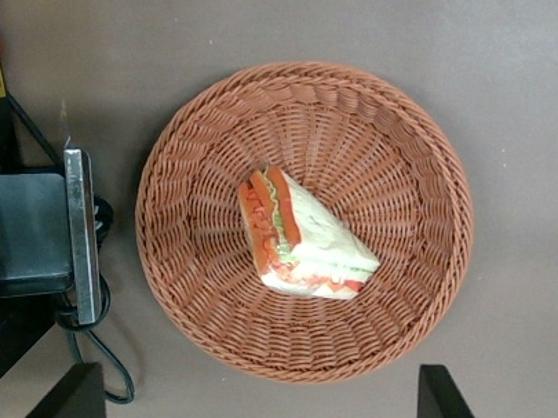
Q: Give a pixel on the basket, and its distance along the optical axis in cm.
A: (207,138), 48.2 centimetres
